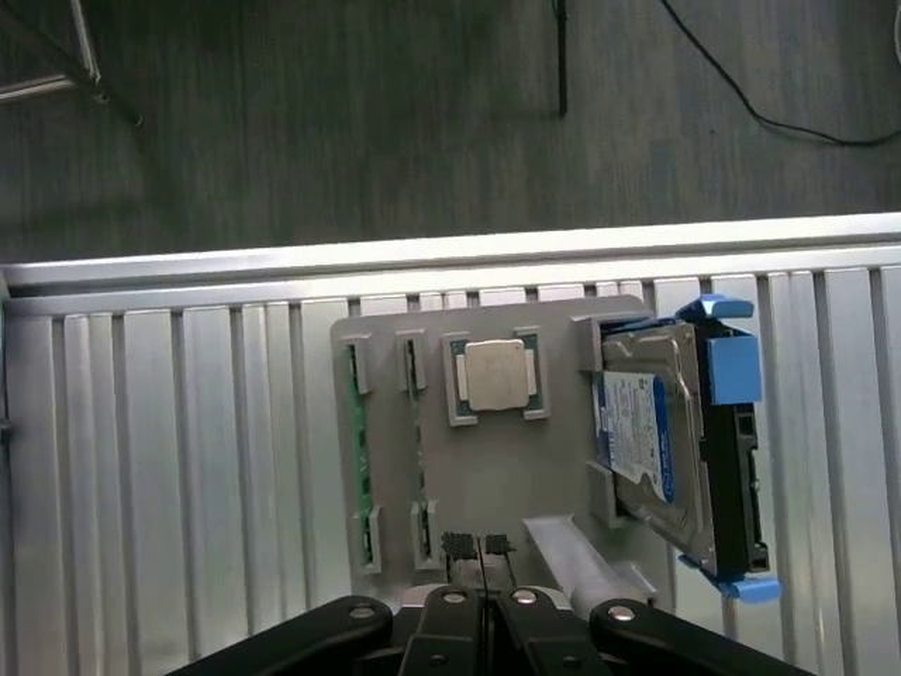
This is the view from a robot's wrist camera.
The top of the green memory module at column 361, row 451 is 1.2 inches above the table.
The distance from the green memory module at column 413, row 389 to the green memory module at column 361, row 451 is 2.0 inches.
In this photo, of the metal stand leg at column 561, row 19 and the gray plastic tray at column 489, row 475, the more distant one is the metal stand leg.
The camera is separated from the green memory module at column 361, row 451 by 13.6 inches.
